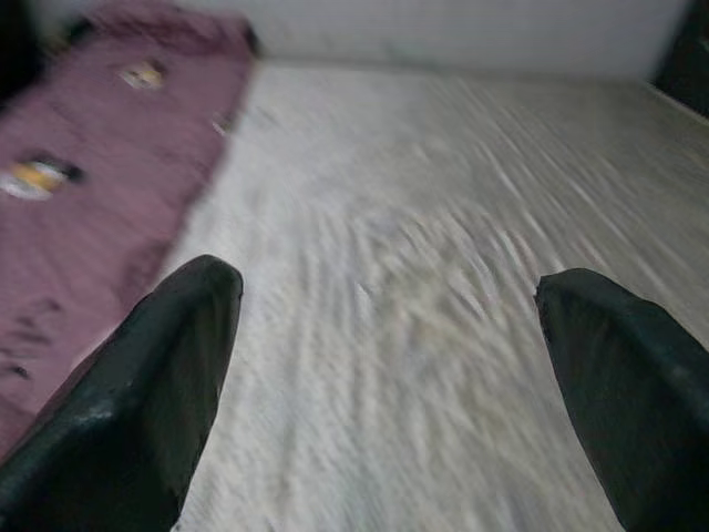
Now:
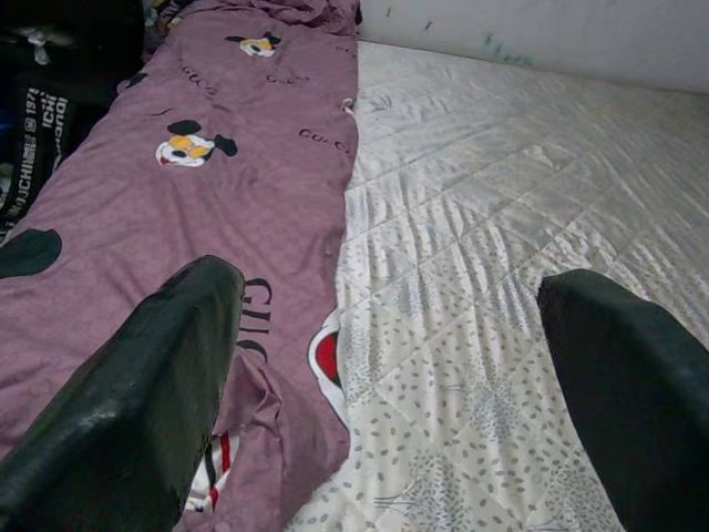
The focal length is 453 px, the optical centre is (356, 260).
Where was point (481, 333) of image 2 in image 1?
[295, 337]
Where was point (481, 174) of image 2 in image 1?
[348, 177]
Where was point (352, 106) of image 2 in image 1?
[227, 124]
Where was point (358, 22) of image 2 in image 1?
[253, 45]
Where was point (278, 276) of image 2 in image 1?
[74, 298]
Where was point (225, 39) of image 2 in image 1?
[108, 72]
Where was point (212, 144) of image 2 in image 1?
[62, 175]
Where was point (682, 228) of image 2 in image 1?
[555, 213]
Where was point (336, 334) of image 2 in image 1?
hidden
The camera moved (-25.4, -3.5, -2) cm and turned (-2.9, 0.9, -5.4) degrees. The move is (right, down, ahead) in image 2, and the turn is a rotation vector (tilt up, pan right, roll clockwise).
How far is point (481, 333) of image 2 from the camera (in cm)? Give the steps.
In image 1: (295, 337)
Lens distortion: small
Corrected for the turn = (295, 337) rotated by (2.9, -0.9, 5.4) degrees = (282, 307)
Shift in x = 282 − 481 = -199 px
Pixels from centre = 282 − 356 = -74 px
Depth = (focal length × move right − pixels from centre × move ahead) ÷ shift = (453 × (-25.4) − (-74) × (-2)) ÷ (-199) = (-11506.2 − 148) ÷ (-199) = -11654.2 ÷ (-199) = 58.6 cm
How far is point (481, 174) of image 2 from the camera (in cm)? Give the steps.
In image 1: (348, 177)
Lens distortion: small
Corrected for the turn = (348, 177) rotated by (2.9, -0.9, 5.4) degrees = (350, 152)
Shift in x = 350 − 481 = -131 px
Pixels from centre = 350 − 356 = -6 px
Depth = (focal length × move right − pixels from centre × move ahead) ÷ shift = (453 × (-25.4) − (-6) × (-2)) ÷ (-131) = (-11506.2 − 12) ÷ (-131) = -11518.2 ÷ (-131) = 87.9 cm
